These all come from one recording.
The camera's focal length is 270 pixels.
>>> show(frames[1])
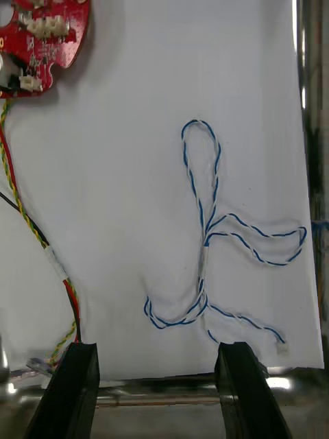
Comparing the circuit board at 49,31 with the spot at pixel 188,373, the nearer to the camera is the circuit board at 49,31.
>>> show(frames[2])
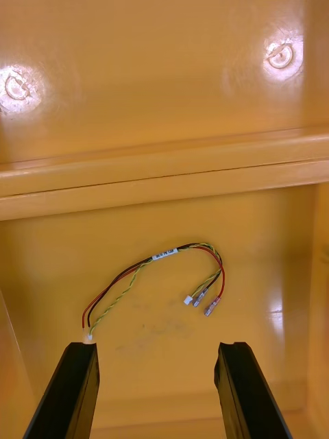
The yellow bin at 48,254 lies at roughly 24.8 cm from the camera.
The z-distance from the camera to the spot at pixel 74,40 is 20.2 cm.
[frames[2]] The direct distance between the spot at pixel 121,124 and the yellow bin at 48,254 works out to 13.4 cm.
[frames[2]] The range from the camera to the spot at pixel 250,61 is 20.8 cm.
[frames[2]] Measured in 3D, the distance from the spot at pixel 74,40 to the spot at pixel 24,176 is 11.6 cm.
